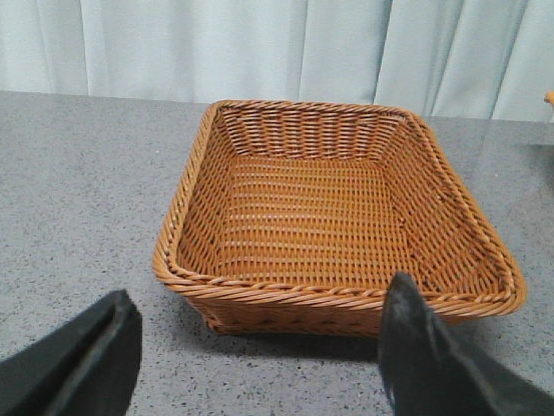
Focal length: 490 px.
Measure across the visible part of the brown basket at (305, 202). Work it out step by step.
True size ≈ 24.2 cm
Opposite edges: (166, 215), (487, 222)
Size in the image = √((487 − 166)² + (222 − 215)²) = 321 px
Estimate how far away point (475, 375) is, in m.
0.079
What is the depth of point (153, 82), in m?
0.740
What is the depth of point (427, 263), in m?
0.411
